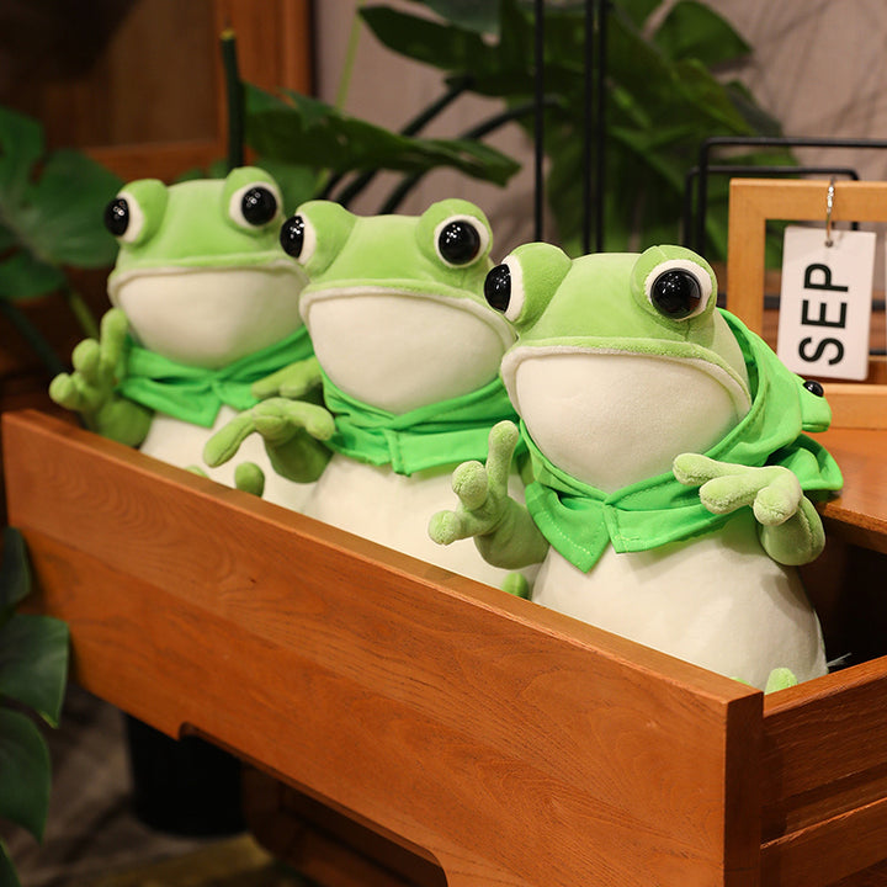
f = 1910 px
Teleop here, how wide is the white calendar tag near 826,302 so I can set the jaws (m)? 0.063 metres
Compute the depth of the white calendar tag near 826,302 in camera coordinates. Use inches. 51.5 inches
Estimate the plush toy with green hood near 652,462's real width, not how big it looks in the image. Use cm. 23.7 centimetres
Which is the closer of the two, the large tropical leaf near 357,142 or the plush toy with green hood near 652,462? the plush toy with green hood
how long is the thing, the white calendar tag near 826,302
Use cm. 10.0 centimetres
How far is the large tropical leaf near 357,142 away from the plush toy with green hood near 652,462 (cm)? 64.9 centimetres
